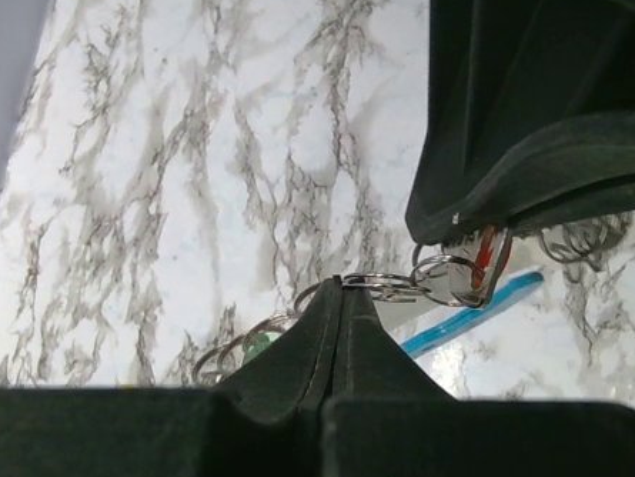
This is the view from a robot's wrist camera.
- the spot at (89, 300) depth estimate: 60.5 centimetres.
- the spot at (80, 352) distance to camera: 60.1 centimetres.
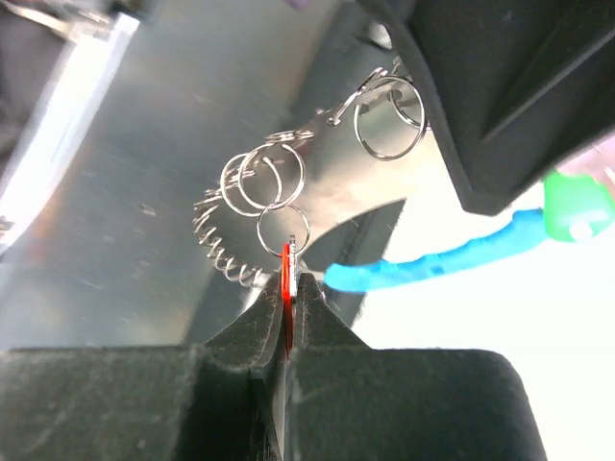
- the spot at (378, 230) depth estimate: 33.5 centimetres.
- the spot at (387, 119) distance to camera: 10.7 centimetres.
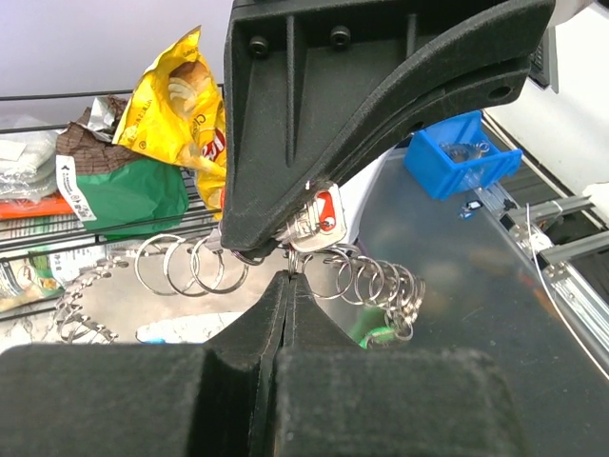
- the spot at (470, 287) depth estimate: 71.6 centimetres.
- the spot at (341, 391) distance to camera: 3.2 centimetres.
